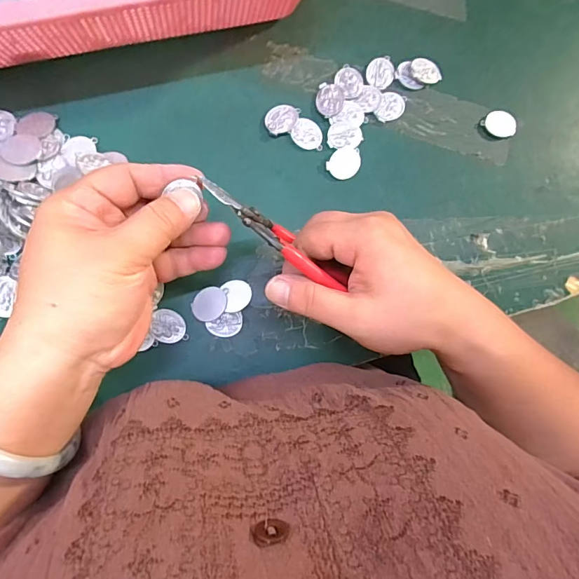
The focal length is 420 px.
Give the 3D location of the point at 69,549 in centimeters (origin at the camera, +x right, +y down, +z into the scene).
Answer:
(-7.8, 9.2, 15.0)

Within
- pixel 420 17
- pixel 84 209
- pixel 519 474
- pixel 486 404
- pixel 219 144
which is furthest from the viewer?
pixel 420 17

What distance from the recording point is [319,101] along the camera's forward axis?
0.318 metres

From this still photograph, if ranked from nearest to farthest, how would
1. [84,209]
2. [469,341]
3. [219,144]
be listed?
1. [84,209]
2. [469,341]
3. [219,144]

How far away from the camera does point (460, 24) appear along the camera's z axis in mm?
344

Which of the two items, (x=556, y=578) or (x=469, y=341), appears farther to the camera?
(x=469, y=341)

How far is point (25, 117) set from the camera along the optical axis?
29.2 centimetres

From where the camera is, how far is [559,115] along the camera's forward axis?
34.2 centimetres

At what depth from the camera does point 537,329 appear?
1.106 m

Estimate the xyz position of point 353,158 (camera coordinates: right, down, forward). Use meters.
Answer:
(0.048, -0.097, 0.316)

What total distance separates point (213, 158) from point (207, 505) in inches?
8.95

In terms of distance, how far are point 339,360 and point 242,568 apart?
0.171 metres

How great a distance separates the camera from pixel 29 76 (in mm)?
298

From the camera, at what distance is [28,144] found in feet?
0.932

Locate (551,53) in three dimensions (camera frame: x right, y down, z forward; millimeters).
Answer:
(215, -194, 349)

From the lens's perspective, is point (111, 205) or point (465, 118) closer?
point (111, 205)

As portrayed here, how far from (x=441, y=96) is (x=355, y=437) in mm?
275

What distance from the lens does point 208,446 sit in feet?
0.635

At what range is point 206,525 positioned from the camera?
0.156 metres

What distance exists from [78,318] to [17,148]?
0.567ft

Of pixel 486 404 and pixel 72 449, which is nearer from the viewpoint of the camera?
pixel 72 449

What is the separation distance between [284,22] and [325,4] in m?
0.036

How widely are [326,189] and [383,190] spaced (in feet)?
0.143
